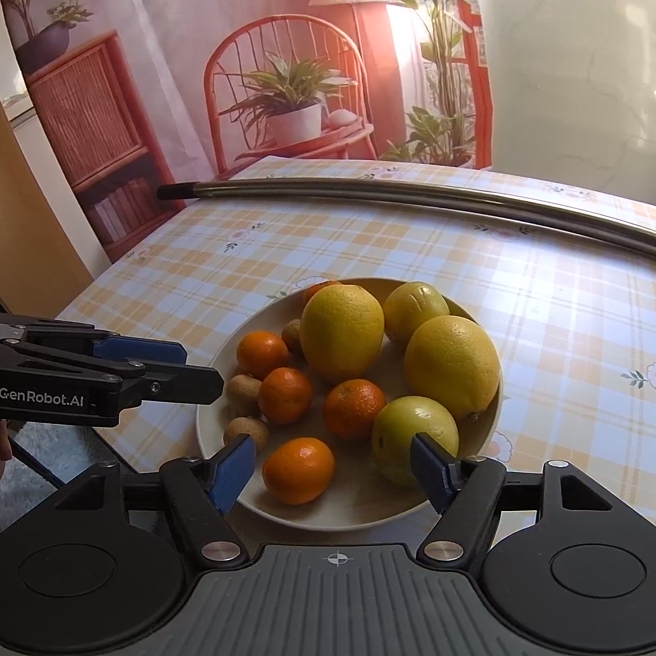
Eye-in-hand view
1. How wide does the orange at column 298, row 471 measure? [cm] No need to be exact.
About 4 centimetres
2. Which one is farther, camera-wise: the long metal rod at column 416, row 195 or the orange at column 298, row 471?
The long metal rod
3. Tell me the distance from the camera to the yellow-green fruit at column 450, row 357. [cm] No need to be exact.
About 19 centimetres
